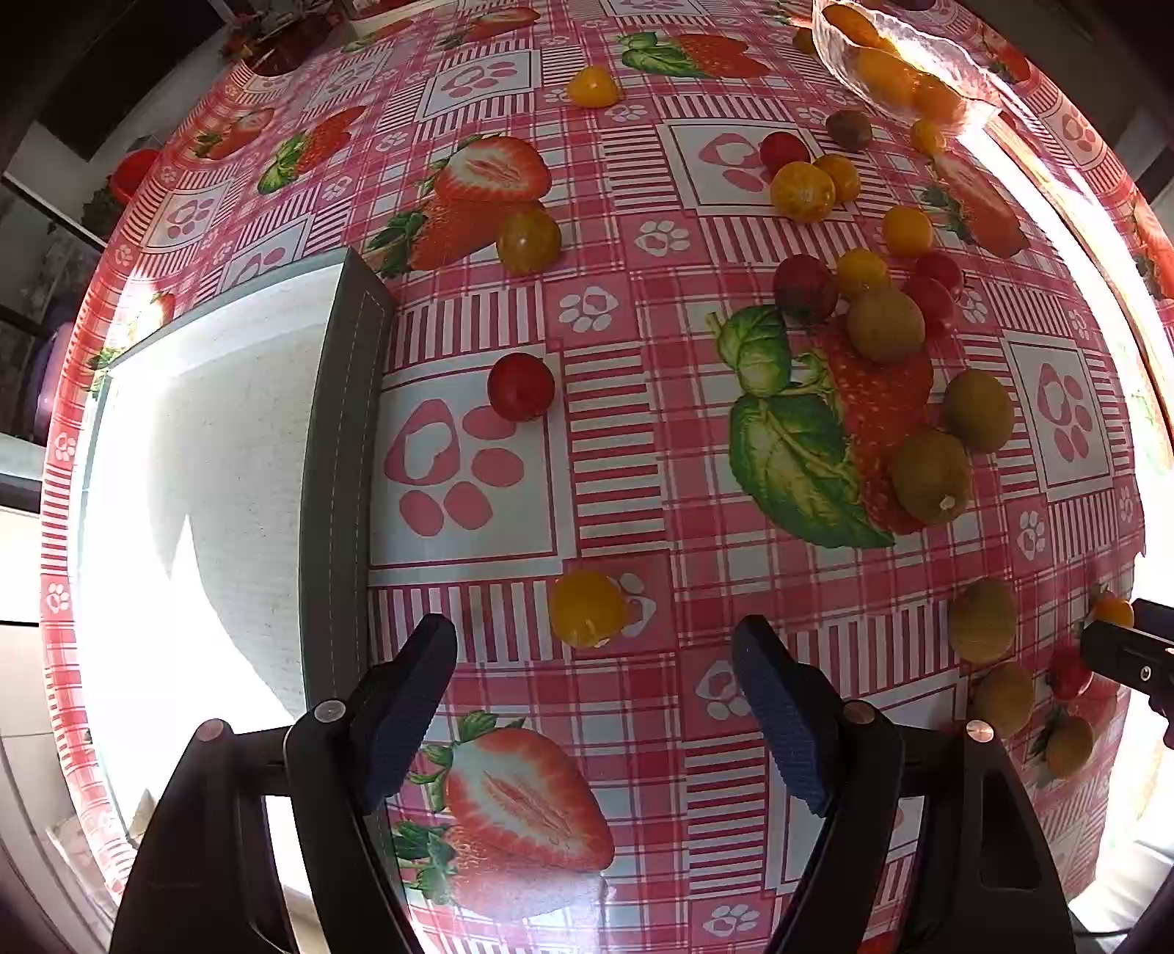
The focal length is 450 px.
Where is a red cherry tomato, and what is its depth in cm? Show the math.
Position in the image: (519, 389)
Endpoints: (521, 352), (521, 421)
Size in the image = 421 − 352 = 69 px
True size ≈ 2.0 cm
Depth = focal length × true size ÷ size in the image = 450 × 2.0 ÷ 69 = 13.0 cm
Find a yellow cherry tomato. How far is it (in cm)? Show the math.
Position in the image: (588, 610)
Endpoints: (549, 611), (625, 605)
Size in the image = √((625 − 549)² + (611 − 605)²) = 76 px
True size ≈ 1.9 cm
Depth = focal length × true size ÷ size in the image = 450 × 1.9 ÷ 76 = 11.2 cm
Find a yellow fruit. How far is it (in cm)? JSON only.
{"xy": [800, 190], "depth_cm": 12.0}
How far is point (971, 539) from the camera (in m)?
0.11
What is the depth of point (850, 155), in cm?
14.1
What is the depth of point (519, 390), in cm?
12.2
